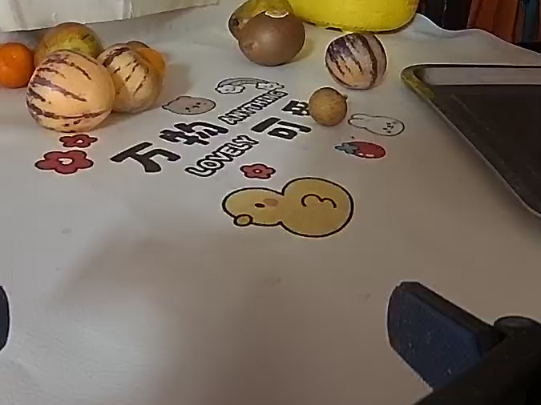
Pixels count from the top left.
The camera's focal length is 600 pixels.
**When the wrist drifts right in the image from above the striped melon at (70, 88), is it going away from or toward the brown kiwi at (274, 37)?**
toward

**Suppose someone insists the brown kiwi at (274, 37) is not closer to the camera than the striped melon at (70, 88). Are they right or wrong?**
right

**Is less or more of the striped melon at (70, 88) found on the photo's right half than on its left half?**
less

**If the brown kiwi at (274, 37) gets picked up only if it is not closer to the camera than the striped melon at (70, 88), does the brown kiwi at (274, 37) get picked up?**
yes

